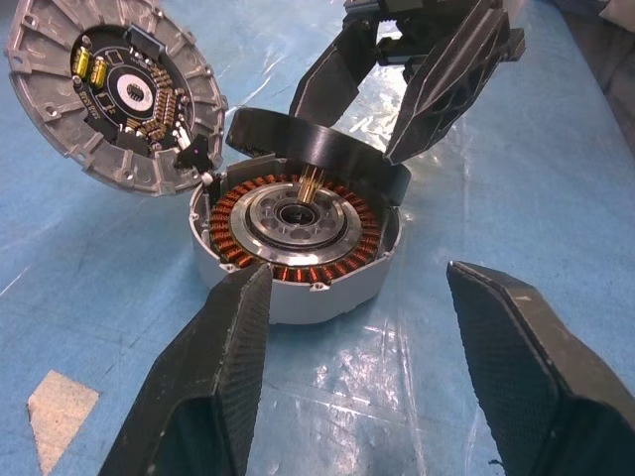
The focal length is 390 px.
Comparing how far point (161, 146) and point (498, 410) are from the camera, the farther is point (161, 146).
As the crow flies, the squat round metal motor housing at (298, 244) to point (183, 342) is 9.2 cm.
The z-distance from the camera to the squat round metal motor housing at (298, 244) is 15.9 cm.
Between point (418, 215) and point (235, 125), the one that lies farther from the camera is point (418, 215).
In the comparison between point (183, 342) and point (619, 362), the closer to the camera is point (183, 342).
